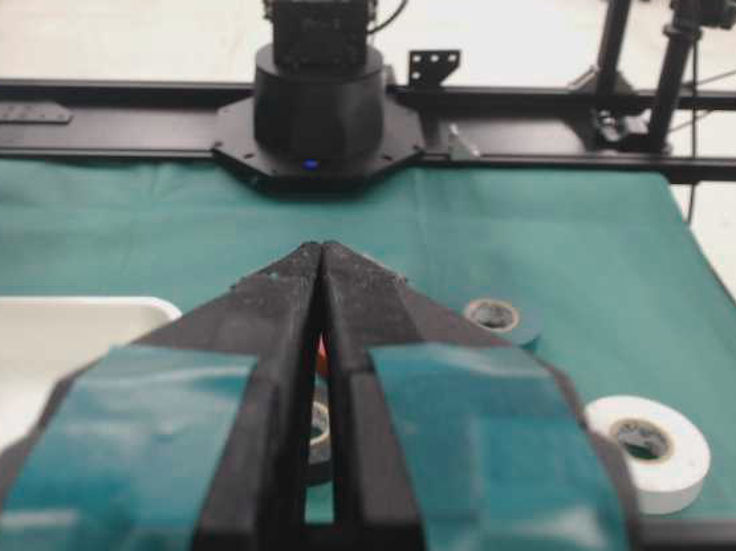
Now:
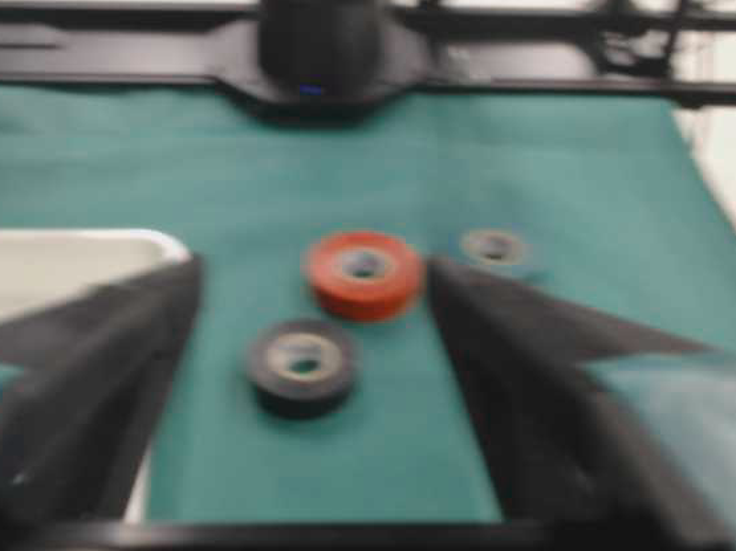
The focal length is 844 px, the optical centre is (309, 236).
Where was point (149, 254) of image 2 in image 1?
[148, 321]
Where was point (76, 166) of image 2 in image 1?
[77, 236]
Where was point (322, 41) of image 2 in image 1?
[321, 117]
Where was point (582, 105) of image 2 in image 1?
[577, 179]
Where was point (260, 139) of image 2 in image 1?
[260, 211]
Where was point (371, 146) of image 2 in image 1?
[370, 218]
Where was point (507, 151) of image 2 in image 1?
[503, 223]
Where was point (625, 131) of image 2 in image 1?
[619, 204]
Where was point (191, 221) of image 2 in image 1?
[191, 290]
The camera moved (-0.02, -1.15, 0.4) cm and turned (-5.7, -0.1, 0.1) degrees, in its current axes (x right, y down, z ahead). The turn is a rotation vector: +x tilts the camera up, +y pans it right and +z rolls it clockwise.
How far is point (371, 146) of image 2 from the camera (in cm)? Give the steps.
Match in image 1: (370, 218)
Lens distortion: small
Corrected for the turn = (370, 218) rotated by (5.7, 0.1, -0.1) degrees = (372, 133)
Disparity in y = 133 - 146 = -13 px
Pixels from centre = 133 - 236 = -103 px
Depth = (focal length · move down - pixels from centre · move ahead) / disparity = (844 · (-1.15) - (-103) · 0.4) / (-13) = (-970.6 - (-41.2)) / (-13) = -929.4 / (-13) = 71.5 cm
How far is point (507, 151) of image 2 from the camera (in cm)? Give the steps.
Match in image 1: (503, 223)
Lens distortion: small
Corrected for the turn = (503, 223) rotated by (5.7, 0.1, -0.1) degrees = (506, 138)
Disparity in y = 138 - 151 = -13 px
Pixels from centre = 138 - 236 = -98 px
Depth = (focal length · move down - pixels from centre · move ahead) / disparity = (844 · (-1.15) - (-98) · 0.4) / (-13) = (-970.6 - (-39.2)) / (-13) = -931.4 / (-13) = 71.6 cm
